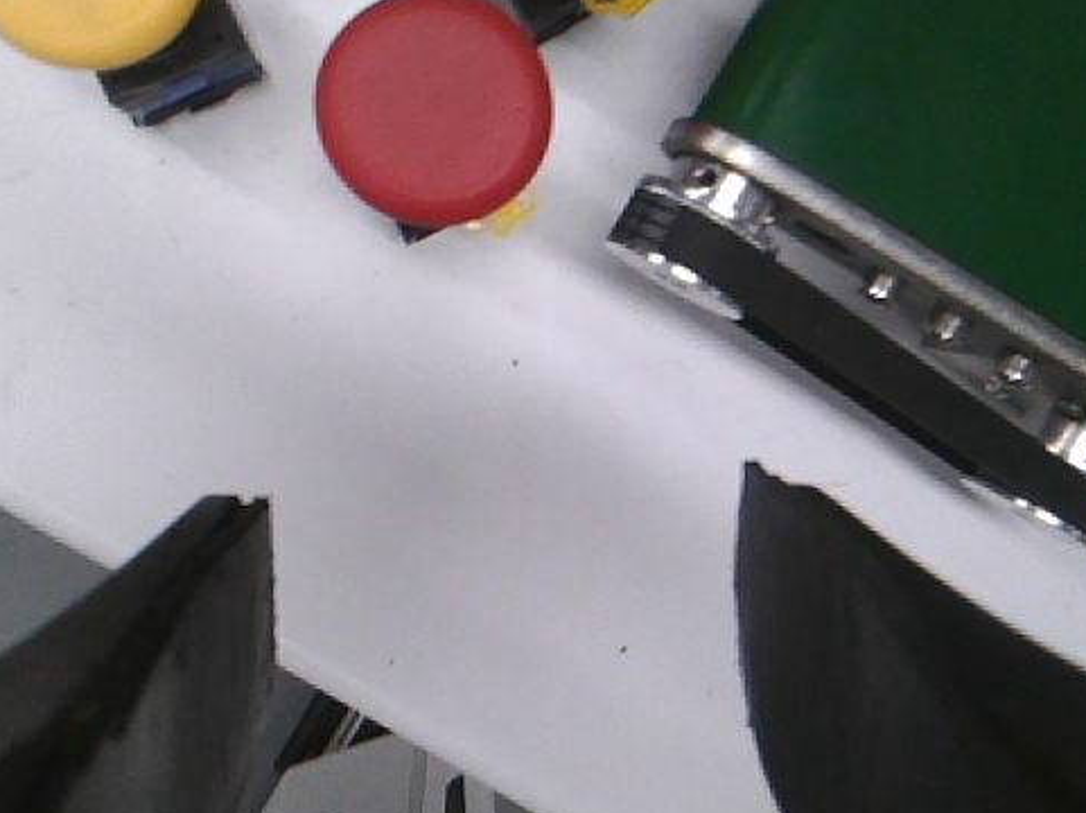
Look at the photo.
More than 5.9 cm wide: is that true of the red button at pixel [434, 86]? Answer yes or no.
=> No.
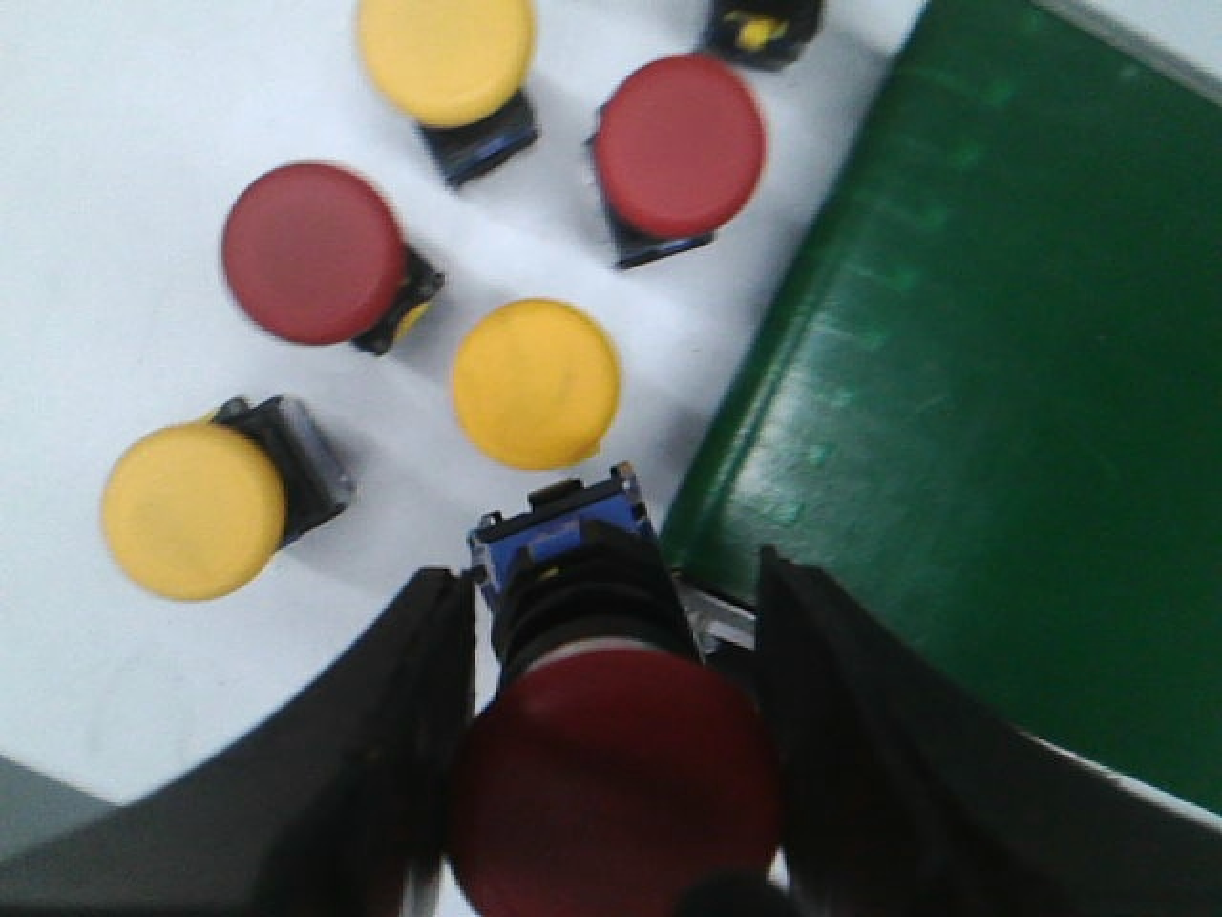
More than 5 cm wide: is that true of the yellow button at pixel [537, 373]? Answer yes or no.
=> No.
